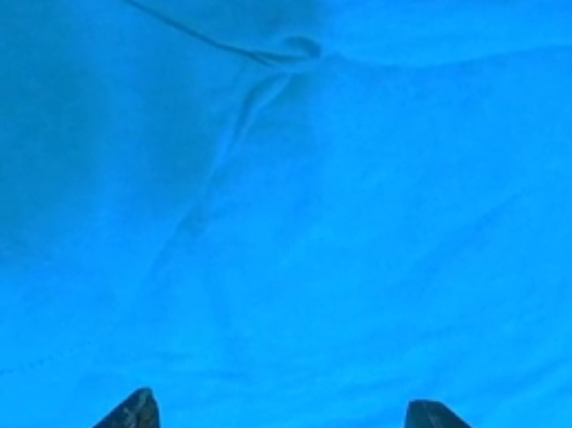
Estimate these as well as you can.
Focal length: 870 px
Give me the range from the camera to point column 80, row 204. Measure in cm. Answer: around 19.4 centimeters
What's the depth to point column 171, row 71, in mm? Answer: around 184 millimeters
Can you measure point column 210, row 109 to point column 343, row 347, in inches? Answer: around 3.1 inches
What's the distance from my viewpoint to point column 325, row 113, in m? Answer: around 0.197 meters
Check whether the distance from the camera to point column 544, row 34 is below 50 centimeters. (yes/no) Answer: yes
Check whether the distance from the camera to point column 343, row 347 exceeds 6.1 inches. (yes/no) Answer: yes
